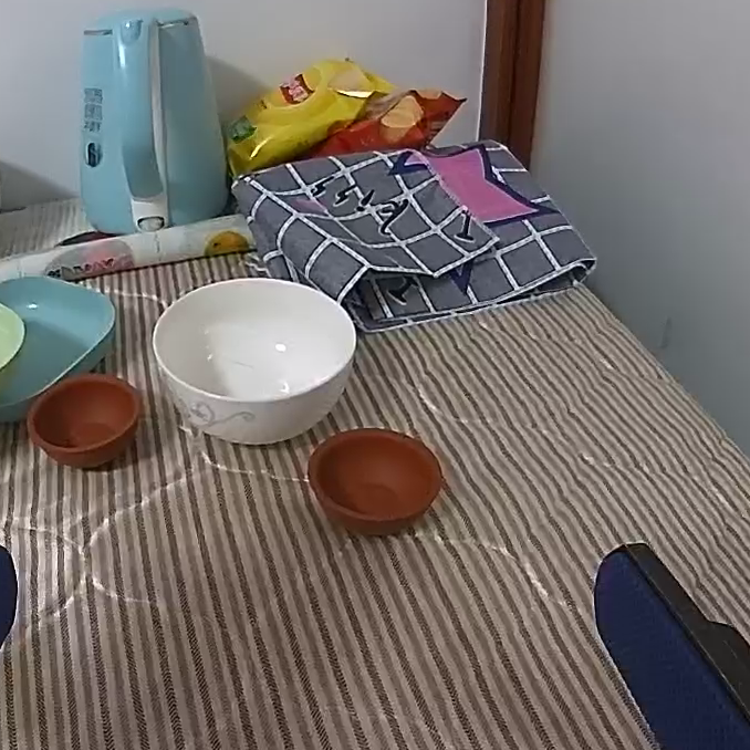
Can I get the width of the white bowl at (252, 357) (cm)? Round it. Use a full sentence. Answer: The estimated width of the white bowl at (252, 357) is 12 cm.
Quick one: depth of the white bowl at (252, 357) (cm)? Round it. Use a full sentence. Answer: In this image, the depth of the white bowl at (252, 357) is roughly 45 cm.
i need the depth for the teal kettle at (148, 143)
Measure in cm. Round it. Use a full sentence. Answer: The camera depth at the teal kettle at (148, 143) is 51 cm.
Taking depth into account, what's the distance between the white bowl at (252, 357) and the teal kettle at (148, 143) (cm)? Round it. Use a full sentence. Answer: The distance separating the white bowl at (252, 357) and the teal kettle at (148, 143) is roughly 20 cm.
